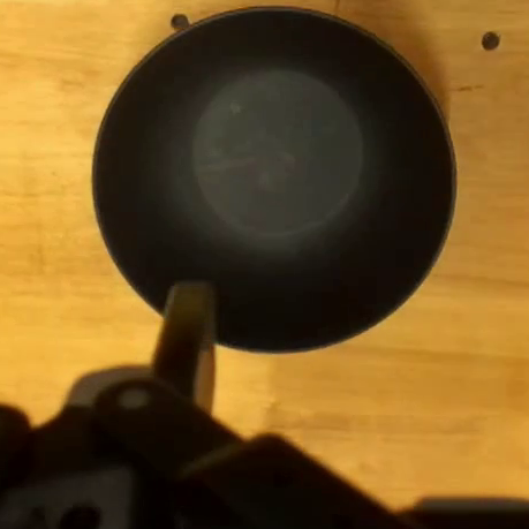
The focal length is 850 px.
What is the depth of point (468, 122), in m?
0.455
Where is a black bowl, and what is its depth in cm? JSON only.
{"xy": [271, 176], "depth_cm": 46.5}
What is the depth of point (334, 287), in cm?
45.4
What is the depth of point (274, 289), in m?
0.465
